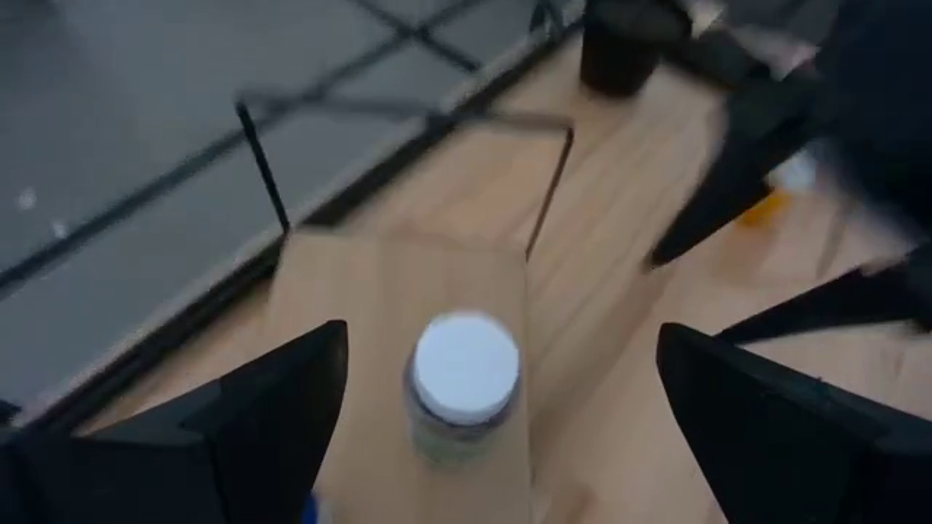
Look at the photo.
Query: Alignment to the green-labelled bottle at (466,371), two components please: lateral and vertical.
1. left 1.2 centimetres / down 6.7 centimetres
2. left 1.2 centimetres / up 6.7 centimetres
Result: 1
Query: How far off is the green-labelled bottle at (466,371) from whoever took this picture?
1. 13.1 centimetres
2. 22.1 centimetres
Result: 2
